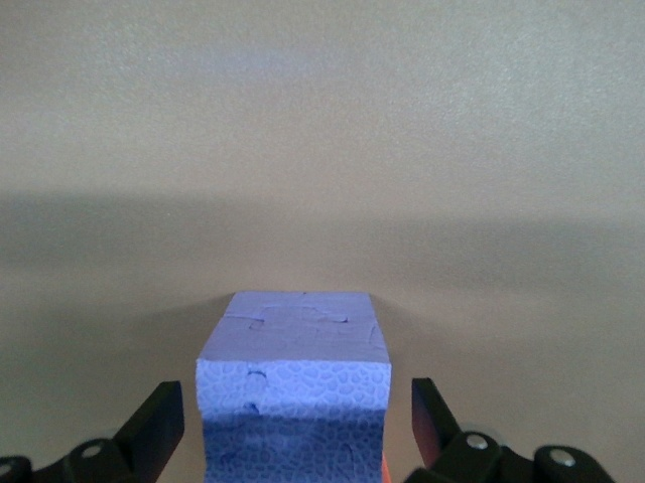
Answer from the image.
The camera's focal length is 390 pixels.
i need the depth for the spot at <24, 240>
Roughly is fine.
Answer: 17 centimeters
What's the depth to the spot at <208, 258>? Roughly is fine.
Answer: 17 centimeters
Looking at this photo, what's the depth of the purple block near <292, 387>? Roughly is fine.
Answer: 12 centimeters
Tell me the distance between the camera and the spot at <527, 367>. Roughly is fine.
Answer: 19 centimeters
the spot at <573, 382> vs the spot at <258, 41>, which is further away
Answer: the spot at <573, 382>
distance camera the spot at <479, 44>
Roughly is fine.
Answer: 15 centimeters
